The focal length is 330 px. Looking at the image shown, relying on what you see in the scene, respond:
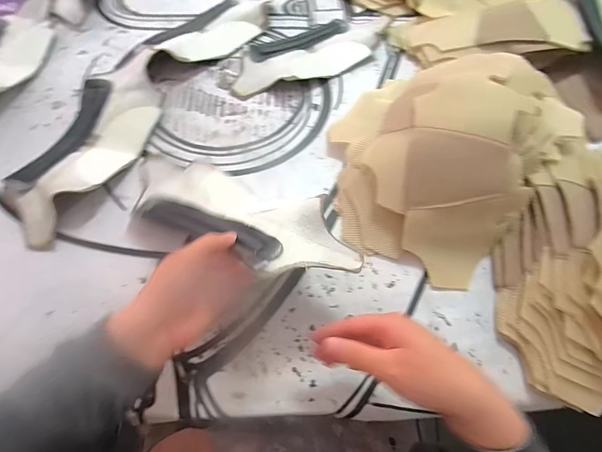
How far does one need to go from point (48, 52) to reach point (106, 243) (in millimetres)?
417

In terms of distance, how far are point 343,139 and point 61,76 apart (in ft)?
1.646

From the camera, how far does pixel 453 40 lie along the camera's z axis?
623 millimetres

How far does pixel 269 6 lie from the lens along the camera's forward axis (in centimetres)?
68.3

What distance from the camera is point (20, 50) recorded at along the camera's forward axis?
0.579 m

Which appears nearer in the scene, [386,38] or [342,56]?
[342,56]

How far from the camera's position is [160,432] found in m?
0.521

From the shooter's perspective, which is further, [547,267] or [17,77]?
[17,77]

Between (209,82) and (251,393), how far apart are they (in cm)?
50.4

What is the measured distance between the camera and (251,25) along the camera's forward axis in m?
0.652

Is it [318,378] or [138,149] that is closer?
[318,378]

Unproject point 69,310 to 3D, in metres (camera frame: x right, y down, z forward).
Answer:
(-0.277, 0.101, 0.395)

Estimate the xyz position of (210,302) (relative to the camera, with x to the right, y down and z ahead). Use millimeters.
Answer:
(-88, 75, 326)

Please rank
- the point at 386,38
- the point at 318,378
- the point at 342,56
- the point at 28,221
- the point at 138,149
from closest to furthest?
1. the point at 318,378
2. the point at 28,221
3. the point at 138,149
4. the point at 342,56
5. the point at 386,38

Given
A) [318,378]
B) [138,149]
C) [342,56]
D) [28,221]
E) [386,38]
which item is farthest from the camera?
[386,38]

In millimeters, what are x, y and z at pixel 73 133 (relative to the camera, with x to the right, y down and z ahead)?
(-349, -142, 505)

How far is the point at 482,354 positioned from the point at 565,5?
0.674 m

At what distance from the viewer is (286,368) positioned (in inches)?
14.94

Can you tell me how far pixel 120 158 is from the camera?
48.8 centimetres

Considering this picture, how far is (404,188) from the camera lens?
0.439m

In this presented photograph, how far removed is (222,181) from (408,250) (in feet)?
0.914

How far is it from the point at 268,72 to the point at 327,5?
0.911 ft

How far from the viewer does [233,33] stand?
0.637 metres
